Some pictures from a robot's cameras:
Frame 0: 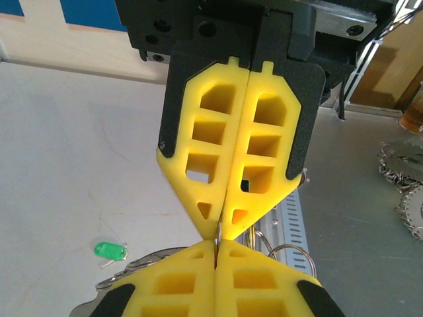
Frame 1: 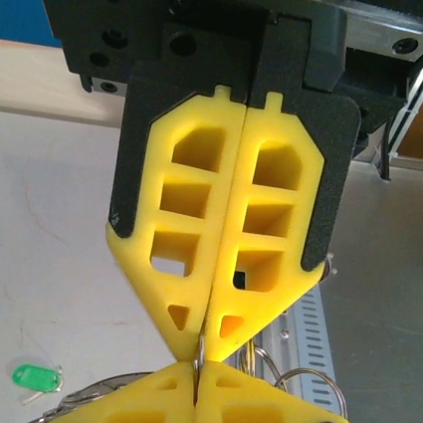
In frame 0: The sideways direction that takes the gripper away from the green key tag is right.
